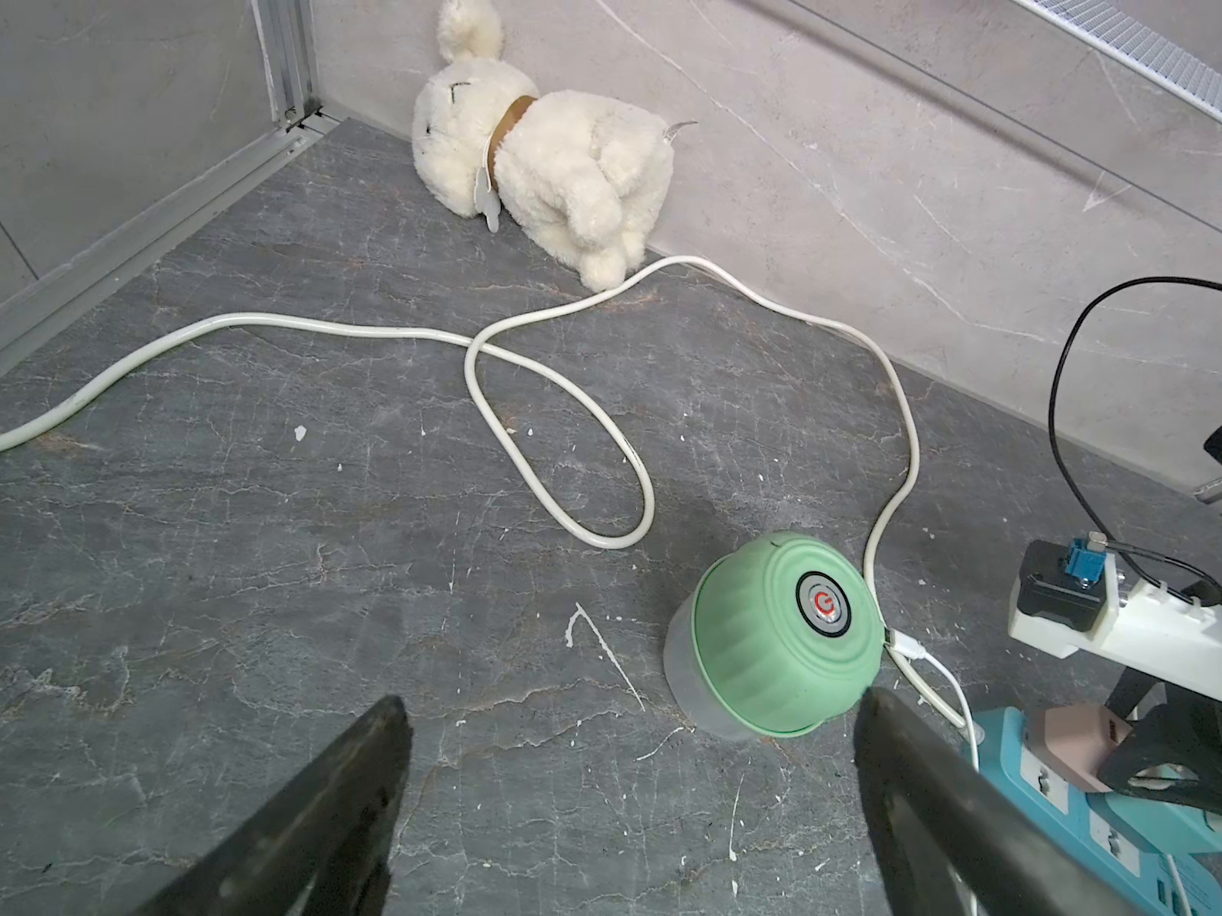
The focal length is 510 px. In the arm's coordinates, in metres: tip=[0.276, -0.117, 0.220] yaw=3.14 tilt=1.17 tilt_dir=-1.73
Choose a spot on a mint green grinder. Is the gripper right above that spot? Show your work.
Mint green grinder: at (776, 636)
Spot straight below the gripper: (493, 818)
Error right in the picture: about 0.100 m
Error up in the picture: about 0.057 m
Picture right, in the arm's axes = (cos(yaw), sin(yaw)) = (cos(3.14), sin(3.14)) = (-1.000, 0.002)
Picture up, in the arm's axes = (-sin(yaw), cos(yaw)) = (-0.002, -1.000)
Move = error right * picture right + error up * picture up = 0.100 * (-1.000, 0.002) + 0.057 * (-0.002, -1.000) = (-0.100, -0.057) m
New position = tip + move = (0.276, -0.117) + (-0.100, -0.057) = (0.176, -0.174) m
Length of the move = sqrt((-0.100)^2 + (-0.057)^2) = 0.115 m
Lined up (within 0.02 m)? 0.115 >= 0.02, so no
